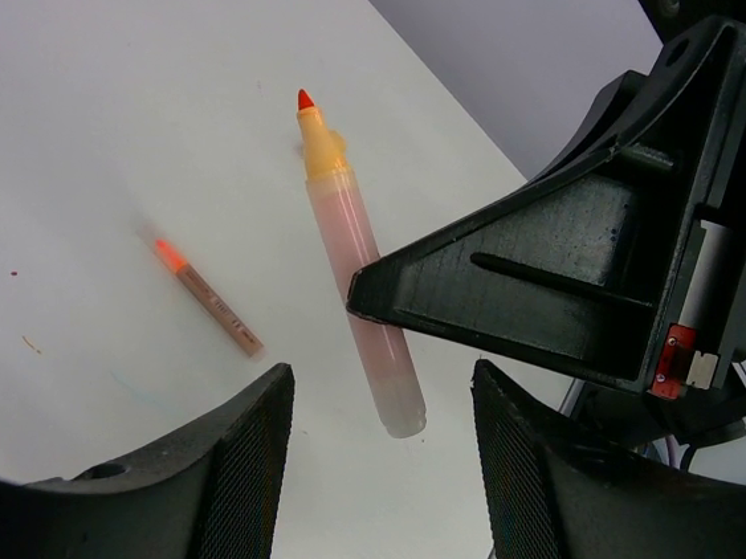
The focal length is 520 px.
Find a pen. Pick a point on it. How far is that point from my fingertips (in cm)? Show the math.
Where the fingertips would meet: pixel (379, 373), depth ≈ 14.9 cm
Pen: pixel (170, 256), depth ≈ 34.7 cm
Ahead = object depth − fingertip depth = 34.7 − 14.9 = 19.8 cm
Right of the fingertips ≈ -14.2 cm
Down from the fingertips ≈ -5.3 cm
Straight-line distance = √(ahead² + right² + down²) = √(19.8² + (-14.2)² + (-5.3)²) = 24.9 cm
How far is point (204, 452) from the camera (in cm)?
8.5
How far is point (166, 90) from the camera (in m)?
0.421
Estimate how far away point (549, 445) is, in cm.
8.7
